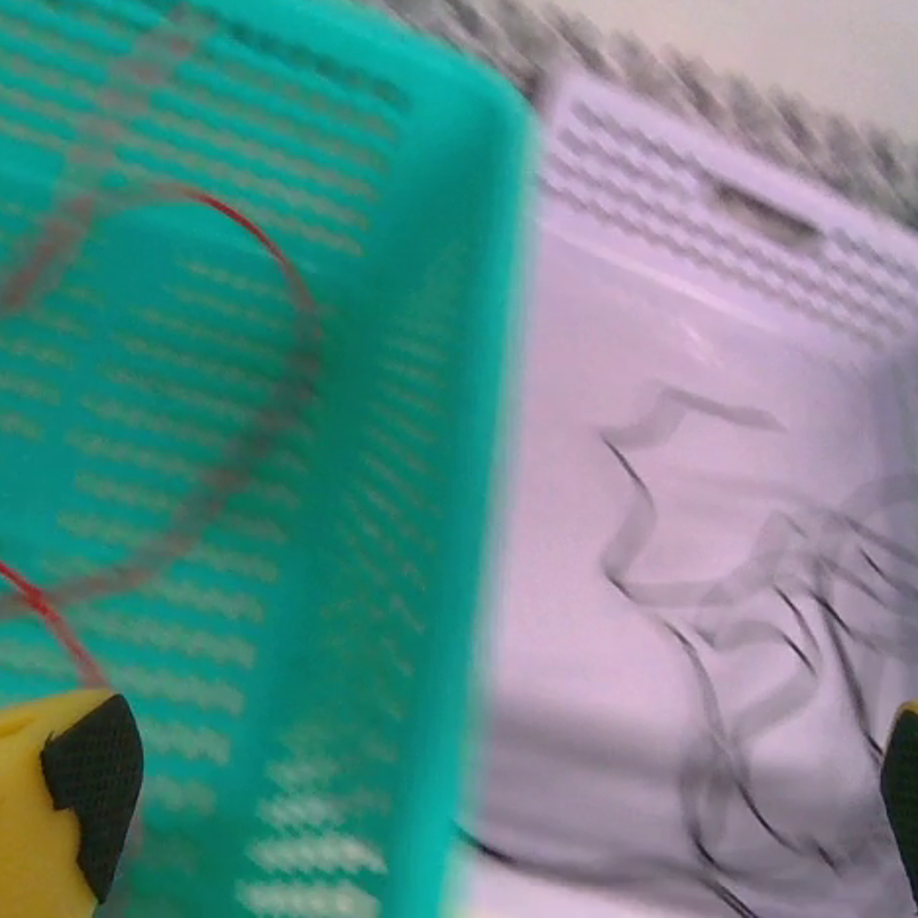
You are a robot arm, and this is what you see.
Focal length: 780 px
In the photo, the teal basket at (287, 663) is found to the left of the gripper.
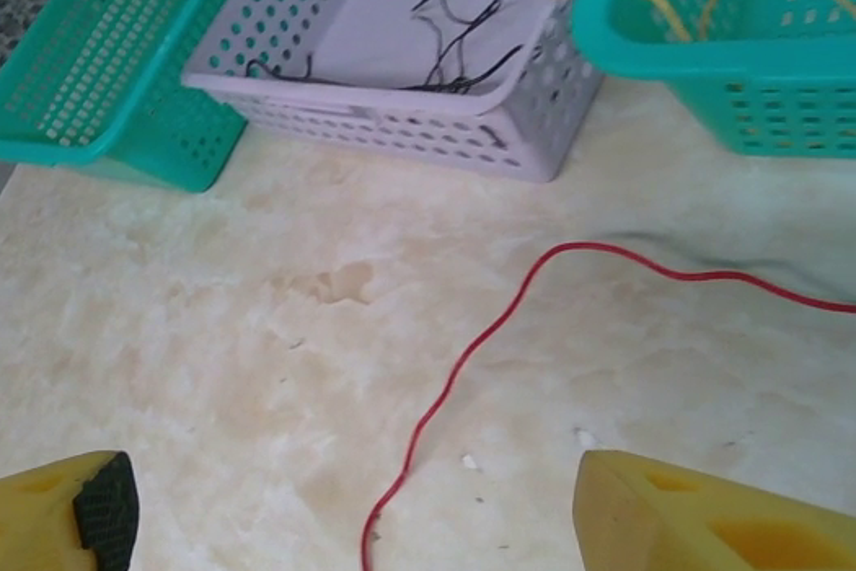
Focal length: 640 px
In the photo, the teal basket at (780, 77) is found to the right of the gripper.
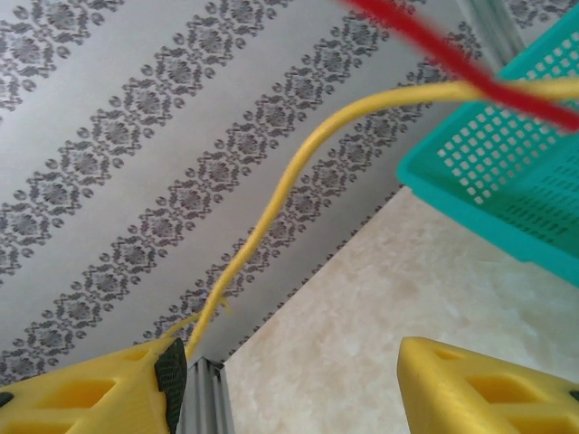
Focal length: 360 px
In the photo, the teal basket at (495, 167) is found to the right of the gripper.
